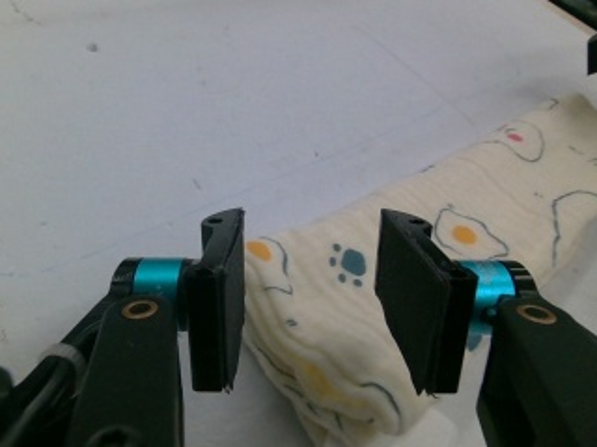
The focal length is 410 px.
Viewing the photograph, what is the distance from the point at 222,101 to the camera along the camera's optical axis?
0.207m

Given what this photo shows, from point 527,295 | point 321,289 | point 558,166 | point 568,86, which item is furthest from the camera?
point 568,86

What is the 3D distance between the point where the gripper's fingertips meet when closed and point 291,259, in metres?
0.025

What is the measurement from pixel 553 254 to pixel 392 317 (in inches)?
4.60

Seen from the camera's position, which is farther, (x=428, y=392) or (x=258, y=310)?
(x=258, y=310)

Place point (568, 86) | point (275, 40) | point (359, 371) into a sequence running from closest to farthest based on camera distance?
1. point (359, 371)
2. point (275, 40)
3. point (568, 86)

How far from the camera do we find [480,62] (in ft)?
1.103

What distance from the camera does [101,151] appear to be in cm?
16.4

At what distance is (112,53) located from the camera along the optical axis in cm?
20.4

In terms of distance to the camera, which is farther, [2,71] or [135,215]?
[2,71]

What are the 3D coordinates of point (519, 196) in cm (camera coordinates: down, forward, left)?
(-1.3, 19.8, -10.4)

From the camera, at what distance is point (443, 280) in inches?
2.84

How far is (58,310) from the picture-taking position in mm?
122

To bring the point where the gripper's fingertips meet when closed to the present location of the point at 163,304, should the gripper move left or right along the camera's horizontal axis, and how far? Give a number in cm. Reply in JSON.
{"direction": "left", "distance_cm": 2.6}

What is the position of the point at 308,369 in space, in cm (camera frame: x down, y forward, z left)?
(3.9, 10.9, -0.3)

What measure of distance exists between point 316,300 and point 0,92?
0.161m

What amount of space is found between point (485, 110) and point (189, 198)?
226 millimetres

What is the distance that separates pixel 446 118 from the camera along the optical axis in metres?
0.266

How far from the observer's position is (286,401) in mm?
129

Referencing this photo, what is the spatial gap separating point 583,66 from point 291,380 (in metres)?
0.444

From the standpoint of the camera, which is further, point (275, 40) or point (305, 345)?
point (275, 40)

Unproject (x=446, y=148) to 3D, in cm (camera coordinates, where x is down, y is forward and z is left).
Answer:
(-4.5, 24.5, -8.7)

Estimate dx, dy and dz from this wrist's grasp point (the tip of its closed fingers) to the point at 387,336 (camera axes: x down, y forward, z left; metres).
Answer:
(0.026, 0.007, -0.024)

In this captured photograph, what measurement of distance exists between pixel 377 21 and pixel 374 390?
0.304 meters

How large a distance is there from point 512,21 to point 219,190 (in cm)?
40.4

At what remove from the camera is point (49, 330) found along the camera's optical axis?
0.388 feet

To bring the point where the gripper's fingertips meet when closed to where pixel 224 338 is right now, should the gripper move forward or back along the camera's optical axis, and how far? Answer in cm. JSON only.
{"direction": "back", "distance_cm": 4.0}
